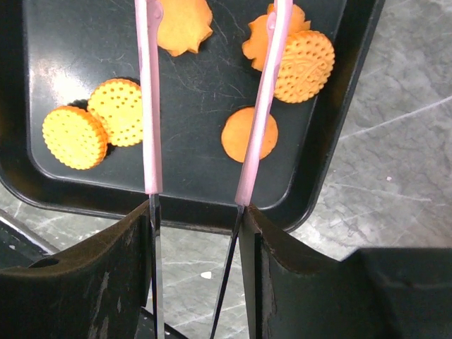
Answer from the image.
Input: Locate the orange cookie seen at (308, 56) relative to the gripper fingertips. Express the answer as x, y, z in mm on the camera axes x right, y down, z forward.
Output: 69, -91, 48
